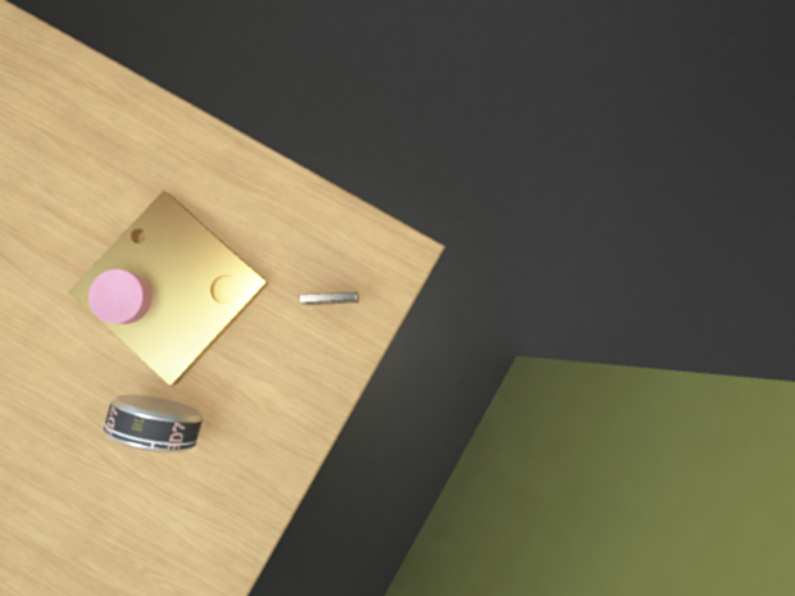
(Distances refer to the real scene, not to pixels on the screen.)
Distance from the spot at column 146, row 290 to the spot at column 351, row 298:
20.6 centimetres
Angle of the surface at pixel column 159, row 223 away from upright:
90 deg
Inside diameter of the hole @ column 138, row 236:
1.6 centimetres
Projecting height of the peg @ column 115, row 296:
2.3 centimetres
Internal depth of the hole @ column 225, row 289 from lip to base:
1.1 centimetres
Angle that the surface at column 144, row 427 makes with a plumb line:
81 deg
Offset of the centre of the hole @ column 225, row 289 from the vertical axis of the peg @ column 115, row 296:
10.1 centimetres
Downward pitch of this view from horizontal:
85 deg
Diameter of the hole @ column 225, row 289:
3.0 centimetres
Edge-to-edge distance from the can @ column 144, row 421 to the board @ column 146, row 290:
1.6 centimetres
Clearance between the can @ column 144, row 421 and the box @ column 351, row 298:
14.5 centimetres
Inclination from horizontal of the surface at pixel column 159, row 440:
30 deg
